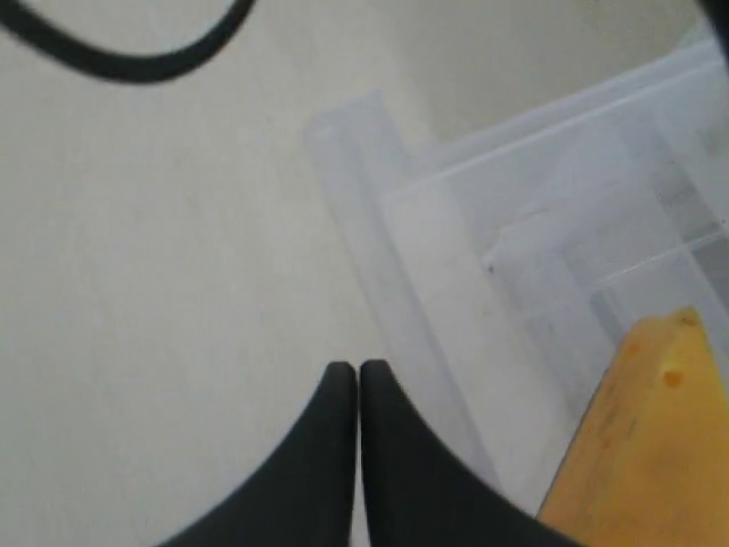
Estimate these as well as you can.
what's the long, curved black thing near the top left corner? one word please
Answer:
cable
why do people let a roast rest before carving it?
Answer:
resting helps the meat hold onto its juices so less runs out when you slice it.
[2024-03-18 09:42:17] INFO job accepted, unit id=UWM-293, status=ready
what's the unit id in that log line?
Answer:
it's UWM-293
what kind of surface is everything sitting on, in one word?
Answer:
table
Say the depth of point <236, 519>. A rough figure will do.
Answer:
65 mm
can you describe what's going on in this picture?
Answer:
a dark gripper points in from the bottom edge over a plain pale surface. on the right there's a clear plastic container, with a yellow-orange wedge that looks like cheese in the lower right corner. a black cable curves across the top left, and the whole shot is a bit blurry.
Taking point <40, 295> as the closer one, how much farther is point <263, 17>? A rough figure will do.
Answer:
67 mm
